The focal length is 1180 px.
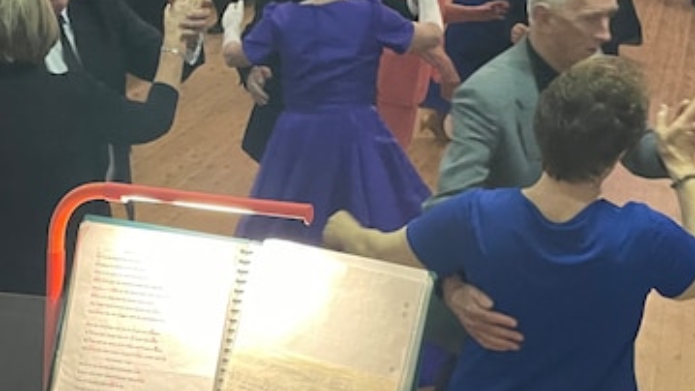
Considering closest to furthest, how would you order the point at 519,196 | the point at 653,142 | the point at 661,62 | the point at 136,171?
the point at 519,196 < the point at 653,142 < the point at 136,171 < the point at 661,62

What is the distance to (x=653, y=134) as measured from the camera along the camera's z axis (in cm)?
242

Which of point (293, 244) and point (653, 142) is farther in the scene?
point (653, 142)

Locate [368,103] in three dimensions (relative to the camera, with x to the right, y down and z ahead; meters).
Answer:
(0.06, -0.28, 3.70)

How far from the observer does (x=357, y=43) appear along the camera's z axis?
361 centimetres

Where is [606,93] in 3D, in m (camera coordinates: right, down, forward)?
(0.44, -0.17, 2.10)

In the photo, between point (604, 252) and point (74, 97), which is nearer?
point (604, 252)

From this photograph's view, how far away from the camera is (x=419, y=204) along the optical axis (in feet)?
12.4

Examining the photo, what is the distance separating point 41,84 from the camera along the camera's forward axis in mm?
2728

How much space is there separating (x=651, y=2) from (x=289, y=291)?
958cm

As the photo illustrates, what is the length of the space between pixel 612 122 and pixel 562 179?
5.0 inches

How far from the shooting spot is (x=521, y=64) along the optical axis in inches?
111

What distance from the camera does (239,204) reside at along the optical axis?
1.89 metres

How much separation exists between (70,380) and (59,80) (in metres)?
1.12

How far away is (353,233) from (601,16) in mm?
953

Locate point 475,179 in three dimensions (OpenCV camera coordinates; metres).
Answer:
(0.28, -0.04, 2.70)

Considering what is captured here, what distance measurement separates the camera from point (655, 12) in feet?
34.2

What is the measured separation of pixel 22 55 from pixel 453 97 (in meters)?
1.03

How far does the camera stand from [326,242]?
219cm

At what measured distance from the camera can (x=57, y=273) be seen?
190 cm

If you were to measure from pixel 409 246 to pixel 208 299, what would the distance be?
1.62 ft

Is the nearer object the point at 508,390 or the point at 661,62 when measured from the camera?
the point at 508,390

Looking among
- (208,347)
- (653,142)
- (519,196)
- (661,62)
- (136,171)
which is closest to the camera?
(208,347)
